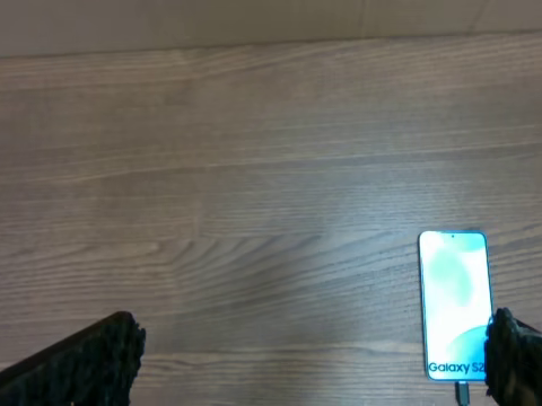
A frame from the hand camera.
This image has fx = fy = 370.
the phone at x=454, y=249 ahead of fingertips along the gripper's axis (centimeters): 27.6
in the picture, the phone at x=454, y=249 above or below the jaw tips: above
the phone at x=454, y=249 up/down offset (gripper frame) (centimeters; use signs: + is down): 15.5
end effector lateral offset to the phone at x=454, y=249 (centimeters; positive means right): 15.3
